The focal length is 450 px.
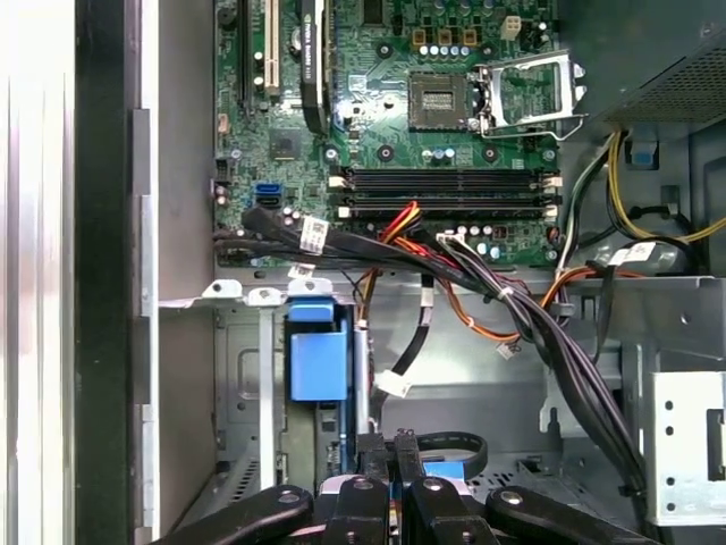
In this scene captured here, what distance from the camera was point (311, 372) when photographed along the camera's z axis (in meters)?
0.174

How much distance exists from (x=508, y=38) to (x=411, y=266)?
19.4 cm

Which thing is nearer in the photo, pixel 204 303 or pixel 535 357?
pixel 204 303

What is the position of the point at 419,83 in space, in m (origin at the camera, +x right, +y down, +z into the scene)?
(0.041, -0.137, 0.318)

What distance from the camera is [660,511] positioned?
17.6 centimetres

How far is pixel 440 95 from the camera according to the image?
31.9 centimetres

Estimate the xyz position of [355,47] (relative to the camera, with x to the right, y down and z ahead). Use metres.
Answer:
(-0.004, -0.164, 0.319)

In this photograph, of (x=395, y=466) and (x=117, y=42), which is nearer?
(x=395, y=466)

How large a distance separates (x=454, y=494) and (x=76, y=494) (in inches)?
5.21

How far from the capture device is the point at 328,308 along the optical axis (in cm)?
17.2

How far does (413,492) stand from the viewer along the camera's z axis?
0.351 feet

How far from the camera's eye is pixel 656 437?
17.6 cm

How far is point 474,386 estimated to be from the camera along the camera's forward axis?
1.095 feet

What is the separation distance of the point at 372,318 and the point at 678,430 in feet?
0.642

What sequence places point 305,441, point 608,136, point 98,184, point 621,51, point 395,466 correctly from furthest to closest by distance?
point 608,136 > point 621,51 > point 305,441 > point 98,184 > point 395,466

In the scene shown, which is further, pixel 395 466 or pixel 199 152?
pixel 199 152

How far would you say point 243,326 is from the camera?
1.067 feet

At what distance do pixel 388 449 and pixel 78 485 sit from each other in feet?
0.355

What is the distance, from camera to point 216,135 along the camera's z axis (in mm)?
315

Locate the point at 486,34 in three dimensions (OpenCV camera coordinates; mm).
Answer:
(90, -174, 321)

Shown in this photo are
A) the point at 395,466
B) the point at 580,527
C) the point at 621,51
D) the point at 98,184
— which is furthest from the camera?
the point at 621,51

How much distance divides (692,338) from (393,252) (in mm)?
145

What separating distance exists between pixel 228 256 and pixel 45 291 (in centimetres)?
14.3
